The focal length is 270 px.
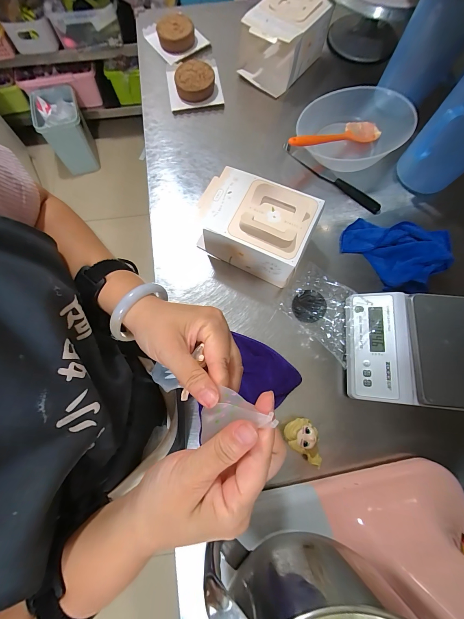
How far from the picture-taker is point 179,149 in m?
0.629

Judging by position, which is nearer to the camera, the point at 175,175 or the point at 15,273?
the point at 15,273

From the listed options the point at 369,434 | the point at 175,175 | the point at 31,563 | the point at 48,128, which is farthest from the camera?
the point at 48,128

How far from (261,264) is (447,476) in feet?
1.480

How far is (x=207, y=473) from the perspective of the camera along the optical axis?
16.4cm

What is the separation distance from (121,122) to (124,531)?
6.701 ft

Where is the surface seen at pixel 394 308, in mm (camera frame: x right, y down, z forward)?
(283, -1, 489)

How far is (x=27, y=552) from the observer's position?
0.152 m

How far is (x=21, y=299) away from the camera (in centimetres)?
17.5

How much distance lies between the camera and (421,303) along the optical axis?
48.6 cm

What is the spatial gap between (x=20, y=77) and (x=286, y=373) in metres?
2.141

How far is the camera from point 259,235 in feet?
1.481

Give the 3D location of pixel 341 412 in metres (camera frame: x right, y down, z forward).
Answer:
(0.199, 0.190, 0.507)

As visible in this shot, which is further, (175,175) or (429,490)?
(175,175)

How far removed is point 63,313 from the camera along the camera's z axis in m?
0.207

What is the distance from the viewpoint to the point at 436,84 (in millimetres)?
653

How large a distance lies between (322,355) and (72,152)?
1720 millimetres

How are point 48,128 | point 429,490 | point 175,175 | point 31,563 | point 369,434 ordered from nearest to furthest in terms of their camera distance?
point 31,563, point 429,490, point 369,434, point 175,175, point 48,128

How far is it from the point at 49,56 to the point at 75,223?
5.675 feet

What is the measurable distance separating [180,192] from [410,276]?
1.653ft

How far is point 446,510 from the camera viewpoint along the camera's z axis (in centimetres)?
40.4

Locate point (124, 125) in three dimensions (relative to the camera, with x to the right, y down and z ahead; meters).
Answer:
(-0.674, -1.143, 1.612)
